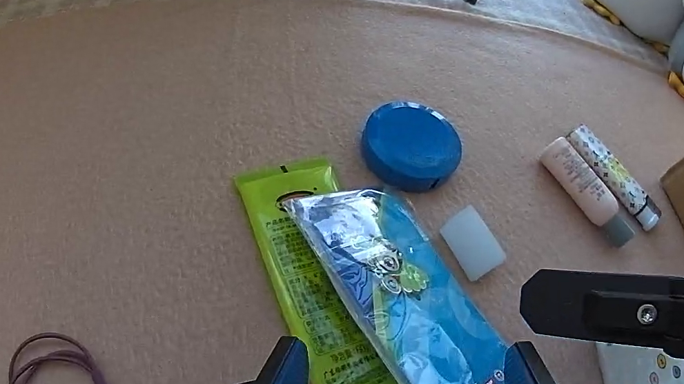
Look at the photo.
- If the small translucent white block at (471,241) is struck on the side facing away from the green tube at (328,329), which way does it get knocked from the camera's view, right or left?
A: right
B: left
- B: left
- Mirror the photo across its vertical centre line. From the blue packet at (404,302), which way is the tissue pack now, left or right?
A: right
B: left
- B: left
- Would turning the camera right reduce the error in centring the patterned white tube at (615,178)?
A: yes
B: no
- A: yes
- Approaching the blue packet at (404,302) to sweep it apart from the tissue pack: come at it from the right or left, in camera terms?
A: right
B: left
- A: right
- After rotating the image 180 degrees, would the small translucent white block at (471,241) be shown higher than the green tube at (328,329)?
A: no
B: yes
- A: no
- To put the patterned white tube at (615,178) at the image centre by turning the camera, should the camera turn left or right?
A: right
B: left
- A: right
